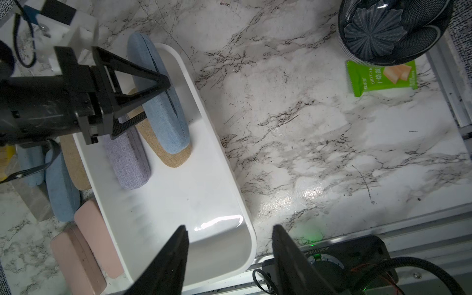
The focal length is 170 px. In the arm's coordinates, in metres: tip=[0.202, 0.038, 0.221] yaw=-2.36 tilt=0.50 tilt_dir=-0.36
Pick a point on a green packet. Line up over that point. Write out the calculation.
Green packet: at (369, 79)
Going straight down, the gripper lands at: (257, 172)
Offset right in the picture ≈ 0.164 m
Offset up in the picture ≈ 0.141 m
Picture right, in the arm's axes = (cos(yaw), sin(yaw)) = (cos(-2.36), sin(-2.36)) = (-0.710, -0.704)
Picture up, in the arm's axes = (-sin(yaw), cos(yaw)) = (0.704, -0.710)
Move = offset right × picture right + offset up × picture up = 0.164 × (-0.710, -0.704) + 0.141 × (0.704, -0.710) = (-0.017, -0.216) m
New position = tip + move = (0.202, 0.038) + (-0.017, -0.216) = (0.185, -0.178) m
Distance to move = √((-0.017)² + (-0.216)²) = 0.217 m
Lined up before moving (within 0.02 m)? 0.217 ≥ 0.02, so no
